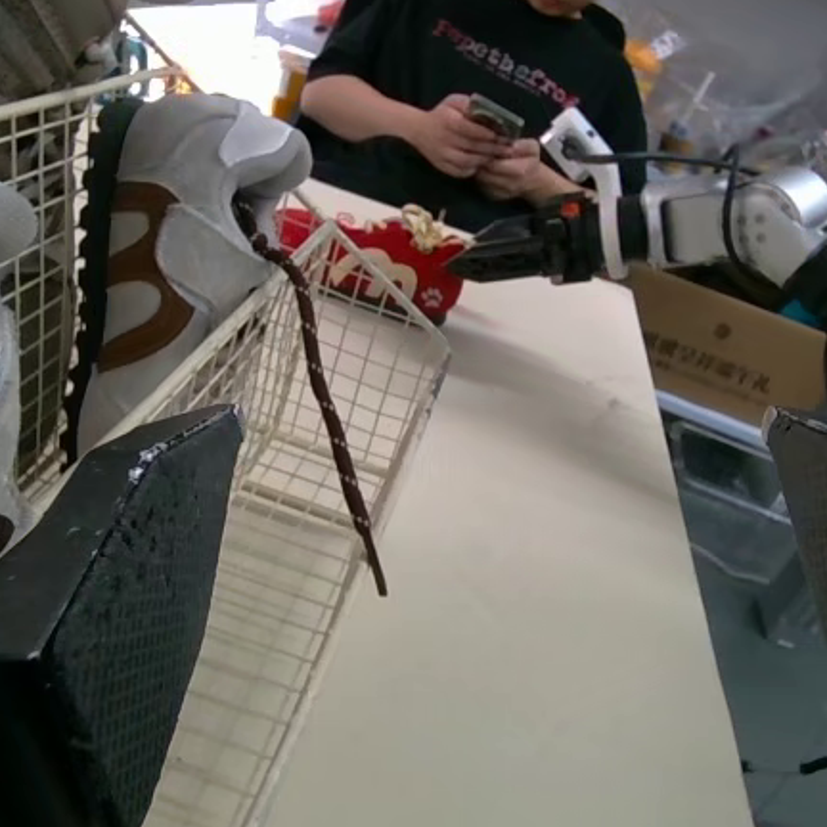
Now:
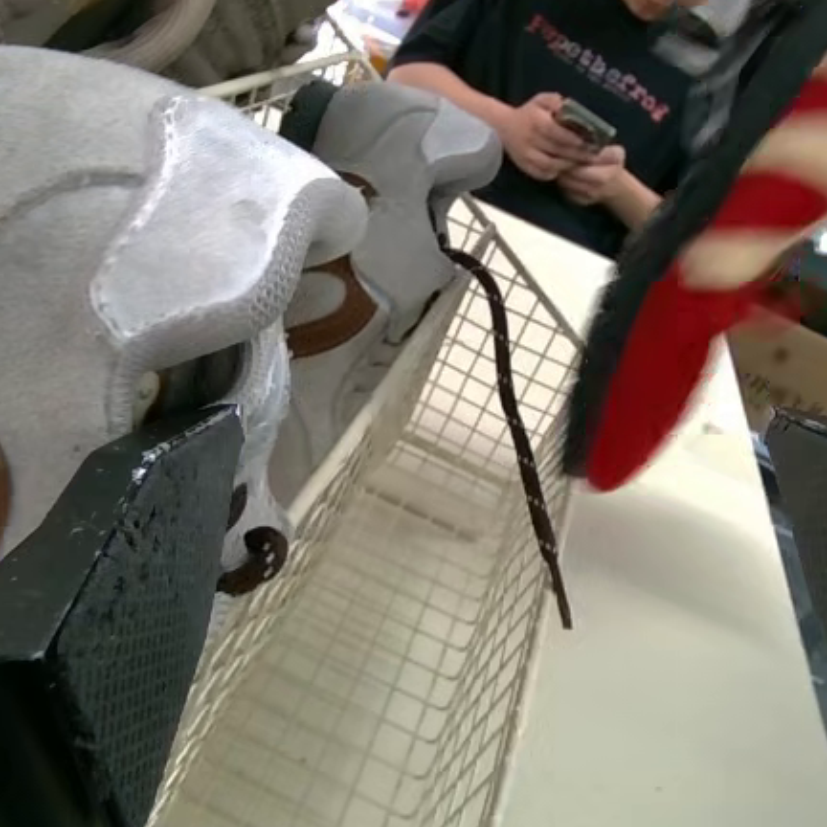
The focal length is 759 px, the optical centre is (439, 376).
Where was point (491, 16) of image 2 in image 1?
[398, 24]
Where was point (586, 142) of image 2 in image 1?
[498, 135]
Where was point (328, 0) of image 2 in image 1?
[109, 20]
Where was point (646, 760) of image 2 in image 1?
[533, 728]
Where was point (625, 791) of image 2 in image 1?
[509, 759]
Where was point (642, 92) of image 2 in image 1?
[552, 86]
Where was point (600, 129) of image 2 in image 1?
[509, 121]
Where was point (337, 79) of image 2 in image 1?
[152, 94]
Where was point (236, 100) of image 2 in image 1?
[24, 122]
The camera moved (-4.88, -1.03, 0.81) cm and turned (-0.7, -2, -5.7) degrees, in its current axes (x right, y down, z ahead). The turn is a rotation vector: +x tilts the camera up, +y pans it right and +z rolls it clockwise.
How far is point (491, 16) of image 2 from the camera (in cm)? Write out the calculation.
In image 1: (398, 24)
Lens distortion: small
Corrected for the turn = (398, 24) rotated by (0.7, 2, 5.7) degrees = (460, 12)
Parallax in x = 460 - 491 = -31 px
Pixels from centre = 460 - 439 = 21 px
Depth = (focal length · move right - pixels from centre · move ahead) / parallax = (759 · (-4.88) - 21 · 0.81) / (-31) = (-3703.92 - 17.01) / (-31) = -3720.93 / (-31) = 120.0 cm
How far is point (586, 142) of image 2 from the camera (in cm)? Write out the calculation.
In image 1: (498, 135)
Lens distortion: small
Corrected for the turn = (498, 135) rotated by (0.7, 2, 5.7) degrees = (549, 132)
Parallax in x = 549 - 586 = -37 px
Pixels from centre = 549 - 439 = 110 px
Depth = (focal length · move right - pixels from centre · move ahead) / parallax = (759 · (-4.88) - 110 · 0.81) / (-37) = (-3703.92 - 89.1) / (-37) = -3793.02 / (-37) = 102.5 cm
